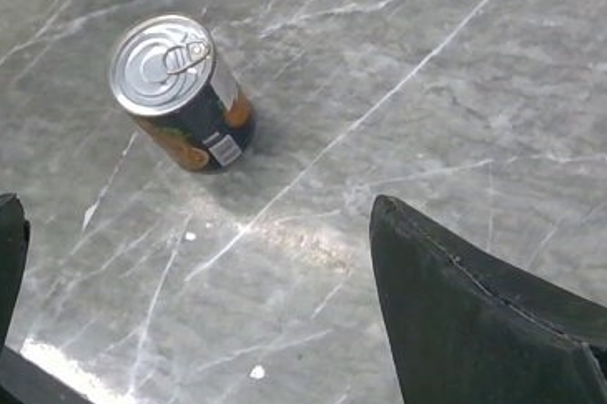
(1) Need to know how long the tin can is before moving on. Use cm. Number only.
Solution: 12.3
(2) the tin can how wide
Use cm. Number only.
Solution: 6.8
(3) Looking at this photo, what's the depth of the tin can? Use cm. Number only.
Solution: 40.9
